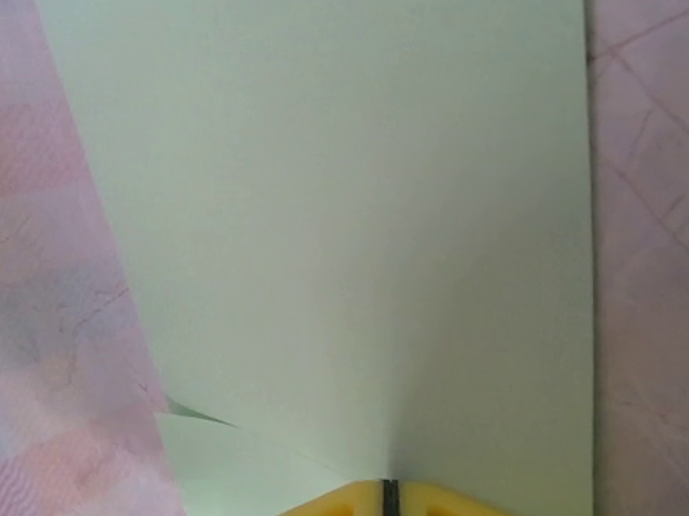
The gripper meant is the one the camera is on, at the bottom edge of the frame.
What's the remaining forward stroke to the paper at [329, 96]?
0.5 inches.
What move in the plane normal to the approach direction makes the tool tip face the paper at [329, 96] head-on?
Left: 0.3 inches / up: 2.3 inches.
